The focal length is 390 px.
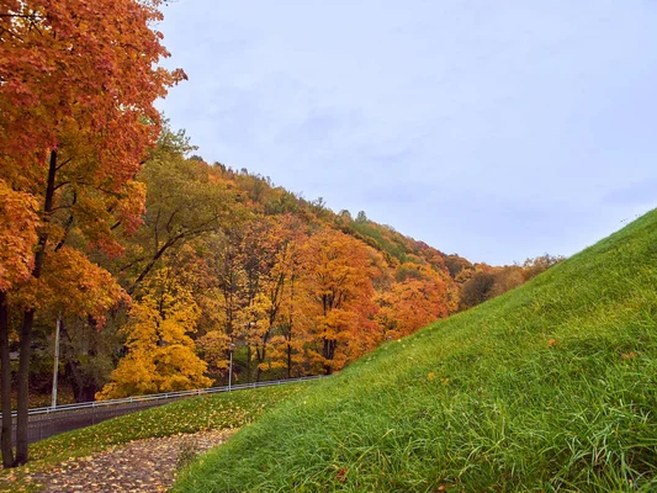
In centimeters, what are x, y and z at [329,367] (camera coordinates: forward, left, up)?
(2508, -8, -783)

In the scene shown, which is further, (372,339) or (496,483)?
(372,339)

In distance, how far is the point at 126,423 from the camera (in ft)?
42.0

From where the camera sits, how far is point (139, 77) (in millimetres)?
5980

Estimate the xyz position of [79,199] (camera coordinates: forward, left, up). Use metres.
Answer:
(9.08, 5.81, 1.10)

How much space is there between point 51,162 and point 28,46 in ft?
15.9

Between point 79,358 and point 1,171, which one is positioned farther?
point 79,358

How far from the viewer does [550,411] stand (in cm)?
263

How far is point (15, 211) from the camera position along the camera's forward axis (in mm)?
5192

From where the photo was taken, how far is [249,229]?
27.3 m

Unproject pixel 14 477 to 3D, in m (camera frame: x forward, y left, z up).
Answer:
(6.38, 5.16, -3.80)

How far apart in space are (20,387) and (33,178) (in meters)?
4.61

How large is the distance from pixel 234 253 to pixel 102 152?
62.6ft

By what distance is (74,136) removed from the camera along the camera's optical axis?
8.36 metres

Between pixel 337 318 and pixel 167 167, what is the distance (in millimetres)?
12342

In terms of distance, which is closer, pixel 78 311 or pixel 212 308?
pixel 78 311

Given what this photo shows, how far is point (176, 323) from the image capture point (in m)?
19.1

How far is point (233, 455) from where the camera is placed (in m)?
4.63

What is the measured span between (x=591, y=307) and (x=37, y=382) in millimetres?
32855

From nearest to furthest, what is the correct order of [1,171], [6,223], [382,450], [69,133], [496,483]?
[496,483] < [382,450] < [6,223] < [1,171] < [69,133]

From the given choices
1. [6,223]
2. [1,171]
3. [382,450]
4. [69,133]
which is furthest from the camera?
[69,133]

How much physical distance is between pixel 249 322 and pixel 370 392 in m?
20.8

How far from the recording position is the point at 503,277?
4369cm
